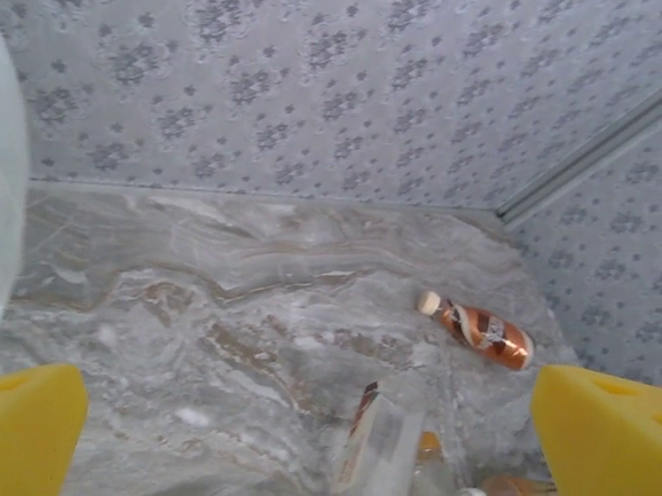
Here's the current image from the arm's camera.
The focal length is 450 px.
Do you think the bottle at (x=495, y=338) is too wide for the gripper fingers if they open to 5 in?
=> no
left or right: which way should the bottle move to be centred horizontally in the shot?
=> left
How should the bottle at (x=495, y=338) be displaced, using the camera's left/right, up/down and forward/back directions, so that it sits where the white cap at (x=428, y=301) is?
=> left 3.4 in, up 1.9 in, forward 0.6 in
